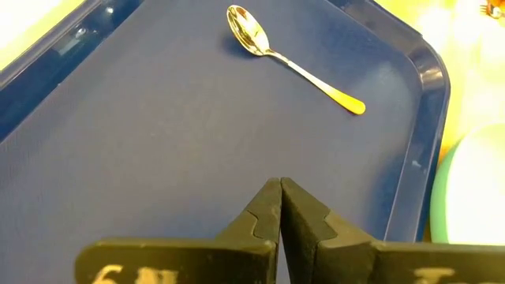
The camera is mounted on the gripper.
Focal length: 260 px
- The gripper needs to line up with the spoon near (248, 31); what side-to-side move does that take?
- 0.7 inches left
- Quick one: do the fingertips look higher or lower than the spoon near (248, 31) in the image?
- lower
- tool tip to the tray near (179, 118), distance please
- 5.3 inches
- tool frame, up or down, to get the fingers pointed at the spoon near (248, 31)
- up
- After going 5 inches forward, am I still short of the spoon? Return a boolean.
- true
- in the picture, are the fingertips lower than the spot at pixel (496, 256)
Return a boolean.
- false
